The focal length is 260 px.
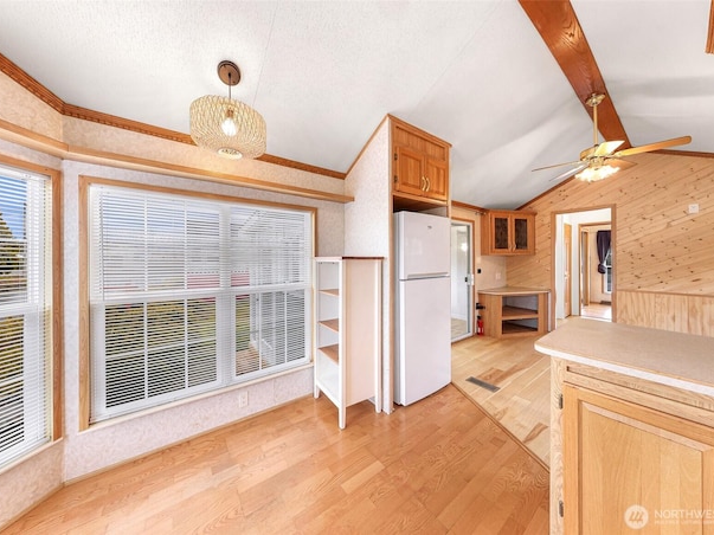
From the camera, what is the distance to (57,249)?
1.53m

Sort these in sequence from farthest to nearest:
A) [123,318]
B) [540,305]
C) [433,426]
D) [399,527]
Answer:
[540,305]
[433,426]
[123,318]
[399,527]

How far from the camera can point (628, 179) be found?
368 cm

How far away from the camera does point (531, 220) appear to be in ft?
15.2

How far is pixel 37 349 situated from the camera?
58.7 inches

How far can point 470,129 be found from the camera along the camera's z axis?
251 cm

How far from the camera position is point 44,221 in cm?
150

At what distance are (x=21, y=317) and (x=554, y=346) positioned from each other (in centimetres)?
269

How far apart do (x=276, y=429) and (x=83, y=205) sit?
2.02m

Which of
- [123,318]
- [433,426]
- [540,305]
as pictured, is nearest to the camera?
[123,318]

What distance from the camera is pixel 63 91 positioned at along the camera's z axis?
1.51 m

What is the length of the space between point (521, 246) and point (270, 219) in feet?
14.6

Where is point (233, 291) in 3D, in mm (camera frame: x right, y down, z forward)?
(-1015, 198, 2130)

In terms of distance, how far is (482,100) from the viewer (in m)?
2.20

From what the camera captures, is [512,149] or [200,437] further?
[512,149]

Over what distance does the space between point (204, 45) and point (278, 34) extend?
1.37ft

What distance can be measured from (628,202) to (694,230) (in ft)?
2.48

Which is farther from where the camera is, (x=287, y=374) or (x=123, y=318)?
(x=287, y=374)

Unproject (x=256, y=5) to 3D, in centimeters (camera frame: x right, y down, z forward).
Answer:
(-51, -135, 132)

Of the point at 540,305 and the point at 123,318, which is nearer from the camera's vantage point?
the point at 123,318

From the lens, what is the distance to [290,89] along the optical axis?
70.0 inches

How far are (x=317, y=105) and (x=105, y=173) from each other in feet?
4.86

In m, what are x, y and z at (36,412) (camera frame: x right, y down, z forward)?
(-1.83, 0.83, 1.49)
